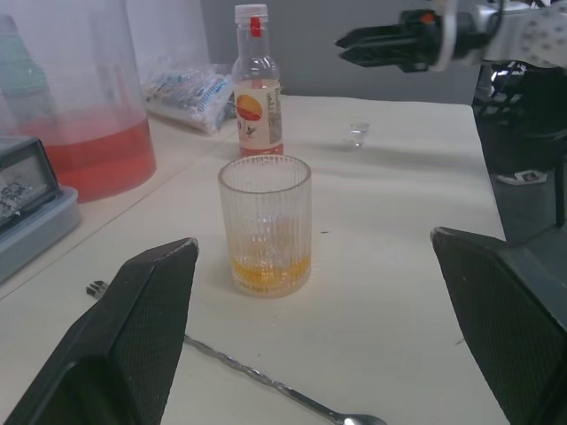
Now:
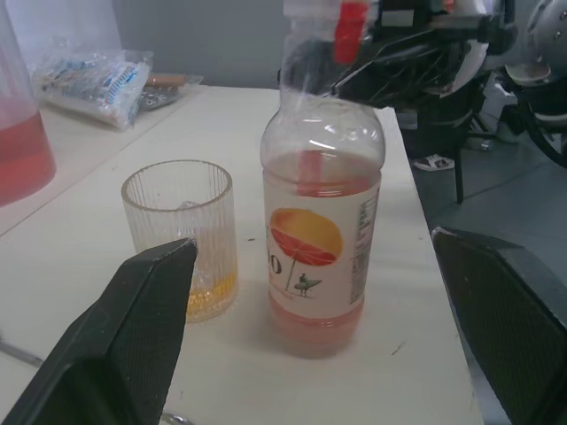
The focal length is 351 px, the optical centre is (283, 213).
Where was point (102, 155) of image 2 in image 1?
[193, 156]
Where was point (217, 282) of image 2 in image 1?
[293, 263]
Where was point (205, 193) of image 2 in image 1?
[286, 185]
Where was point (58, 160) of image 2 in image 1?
[158, 159]
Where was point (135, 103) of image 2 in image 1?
[222, 110]
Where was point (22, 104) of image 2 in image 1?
[136, 111]
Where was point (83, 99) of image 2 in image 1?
[179, 108]
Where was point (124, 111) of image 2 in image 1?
[212, 117]
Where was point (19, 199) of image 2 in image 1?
[128, 190]
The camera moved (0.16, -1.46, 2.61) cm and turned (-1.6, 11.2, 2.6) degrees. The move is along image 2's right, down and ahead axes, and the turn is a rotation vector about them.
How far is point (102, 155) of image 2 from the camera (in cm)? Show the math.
Match in image 1: (193, 156)
Lens distortion: small
Without the rotation = (193, 156) rotated by (1.6, -11.2, -2.6) degrees = (111, 147)
Parallax in x = 111 - 102 = 9 px, too small to triangulate
Depth by eye ≈ 45.6 cm
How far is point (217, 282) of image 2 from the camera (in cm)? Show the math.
Match in image 1: (293, 263)
Lens distortion: small
Without the rotation = (293, 263) rotated by (1.6, -11.2, -2.6) degrees = (226, 255)
Parallax in y = 255 - 282 = -27 px
Pixels from centre = 255 - 213 = 42 px
Depth = (focal length × move down - pixels from centre × move ahead) / parallax = (351 × (-1.46) - 42 × 2.61) / (-27) = (-512.46 - 109.62) / (-27) = -622.08 / (-27) = 23.0 cm
